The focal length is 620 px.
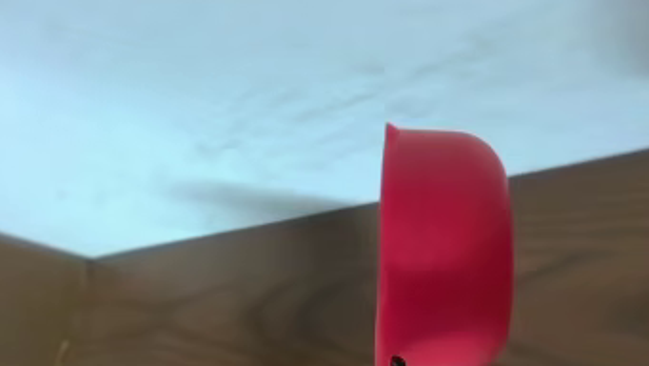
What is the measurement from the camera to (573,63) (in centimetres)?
30.7

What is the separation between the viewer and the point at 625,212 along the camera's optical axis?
37.4 cm

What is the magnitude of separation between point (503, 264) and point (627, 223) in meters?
0.30

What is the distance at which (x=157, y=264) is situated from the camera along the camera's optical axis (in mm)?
867

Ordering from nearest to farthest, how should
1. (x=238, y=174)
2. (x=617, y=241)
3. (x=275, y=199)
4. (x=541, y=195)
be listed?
(x=617, y=241), (x=541, y=195), (x=238, y=174), (x=275, y=199)

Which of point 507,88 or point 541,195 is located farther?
point 541,195

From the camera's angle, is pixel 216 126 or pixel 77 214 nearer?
pixel 216 126

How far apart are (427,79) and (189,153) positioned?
24.3 cm

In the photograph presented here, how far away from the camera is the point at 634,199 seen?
0.37 metres

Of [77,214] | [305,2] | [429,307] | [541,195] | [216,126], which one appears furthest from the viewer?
[77,214]

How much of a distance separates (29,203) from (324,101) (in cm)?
52.6

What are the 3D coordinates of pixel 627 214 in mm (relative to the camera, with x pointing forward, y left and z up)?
(372, -190, -19)

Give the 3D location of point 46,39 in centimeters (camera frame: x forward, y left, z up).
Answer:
(38.8, 16.2, 8.3)

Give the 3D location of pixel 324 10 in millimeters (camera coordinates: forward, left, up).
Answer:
(310, -1, 83)

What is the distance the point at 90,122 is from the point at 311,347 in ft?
0.86

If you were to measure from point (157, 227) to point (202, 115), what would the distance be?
0.38 m

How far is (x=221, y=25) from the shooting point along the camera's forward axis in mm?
338

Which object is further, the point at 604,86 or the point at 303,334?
the point at 303,334

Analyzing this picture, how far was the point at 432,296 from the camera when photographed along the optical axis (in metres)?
0.10

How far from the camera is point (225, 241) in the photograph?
2.444ft

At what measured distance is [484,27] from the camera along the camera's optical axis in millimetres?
297

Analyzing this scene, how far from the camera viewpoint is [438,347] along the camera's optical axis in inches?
4.16

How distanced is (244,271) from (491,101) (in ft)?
1.33
